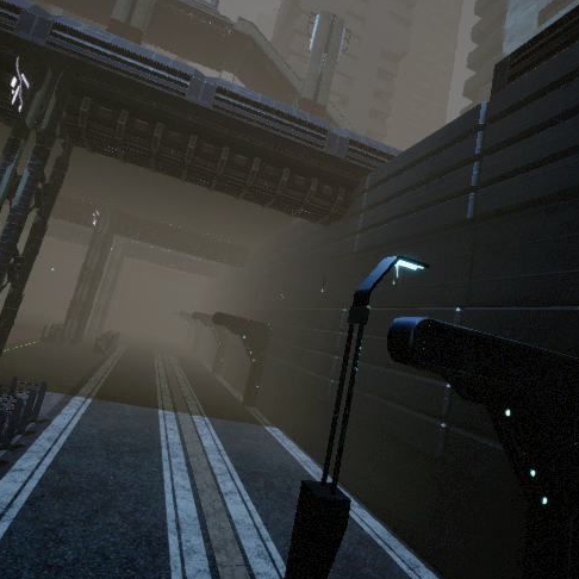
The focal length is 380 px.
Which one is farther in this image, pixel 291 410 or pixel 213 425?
pixel 291 410

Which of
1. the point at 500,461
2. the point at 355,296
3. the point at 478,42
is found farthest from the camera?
the point at 478,42

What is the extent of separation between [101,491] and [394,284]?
33.0 feet

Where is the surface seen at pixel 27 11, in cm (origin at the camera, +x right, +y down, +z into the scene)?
(-917, -975, 1225)

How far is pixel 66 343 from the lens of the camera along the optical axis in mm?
31334

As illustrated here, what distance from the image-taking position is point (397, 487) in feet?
35.4

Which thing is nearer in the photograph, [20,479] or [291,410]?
[20,479]

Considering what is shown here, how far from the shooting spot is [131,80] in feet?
42.8

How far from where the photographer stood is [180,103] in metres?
13.9

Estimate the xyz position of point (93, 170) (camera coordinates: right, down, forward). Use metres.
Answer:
(-12.70, -7.71, 23.59)

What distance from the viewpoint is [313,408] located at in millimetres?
16405

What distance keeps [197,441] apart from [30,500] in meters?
6.66

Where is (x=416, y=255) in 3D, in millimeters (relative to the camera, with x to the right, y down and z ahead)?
(4009, -1127, 12279)

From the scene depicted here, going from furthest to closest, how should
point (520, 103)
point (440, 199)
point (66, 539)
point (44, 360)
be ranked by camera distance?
1. point (44, 360)
2. point (440, 199)
3. point (520, 103)
4. point (66, 539)

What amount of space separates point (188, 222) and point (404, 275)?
23.2 meters

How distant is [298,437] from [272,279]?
1227 centimetres

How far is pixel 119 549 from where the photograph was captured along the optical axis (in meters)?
6.98

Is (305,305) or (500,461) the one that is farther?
(305,305)

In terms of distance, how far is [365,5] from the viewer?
49116 millimetres

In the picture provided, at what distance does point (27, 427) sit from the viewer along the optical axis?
37.4 feet

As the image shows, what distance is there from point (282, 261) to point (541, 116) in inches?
702

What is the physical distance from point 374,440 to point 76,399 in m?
11.9

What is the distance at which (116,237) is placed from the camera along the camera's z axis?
47044 mm
